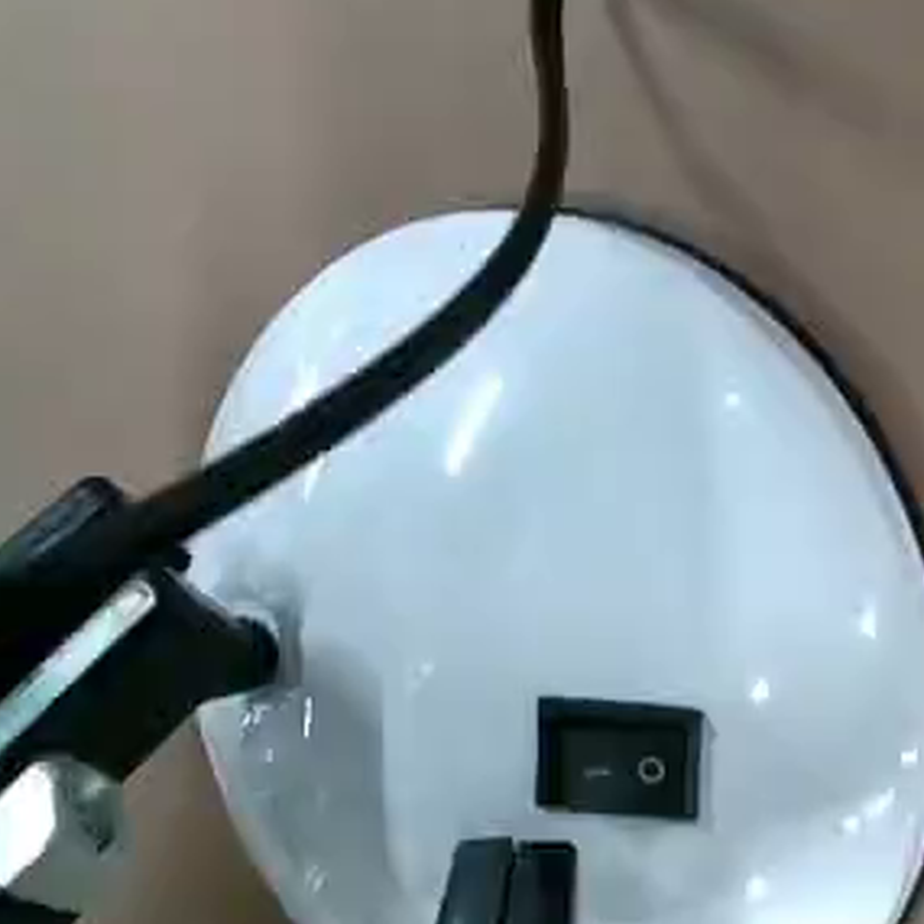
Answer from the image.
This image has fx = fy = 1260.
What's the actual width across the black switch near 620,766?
17 mm
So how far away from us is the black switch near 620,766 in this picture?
180 mm
